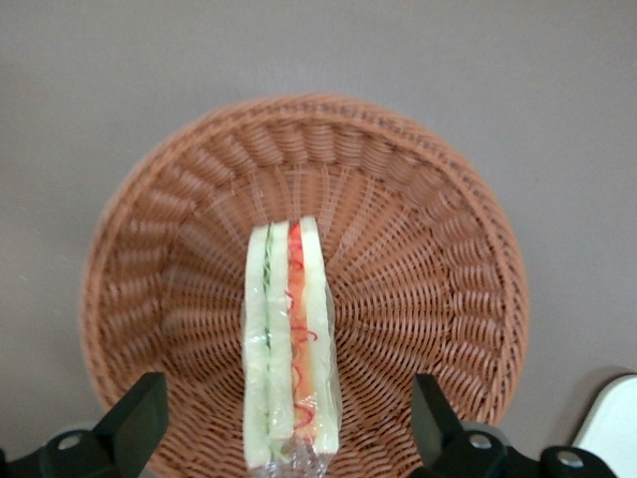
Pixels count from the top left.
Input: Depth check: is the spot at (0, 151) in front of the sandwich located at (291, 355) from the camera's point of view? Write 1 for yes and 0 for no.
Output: 0
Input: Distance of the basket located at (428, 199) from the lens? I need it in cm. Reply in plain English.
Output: In this image, the depth of the basket located at (428, 199) is roughly 29.0cm.
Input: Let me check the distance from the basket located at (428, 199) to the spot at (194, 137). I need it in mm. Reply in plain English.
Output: The basket located at (428, 199) and the spot at (194, 137) are 160mm apart.
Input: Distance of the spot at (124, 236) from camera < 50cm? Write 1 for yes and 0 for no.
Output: 1
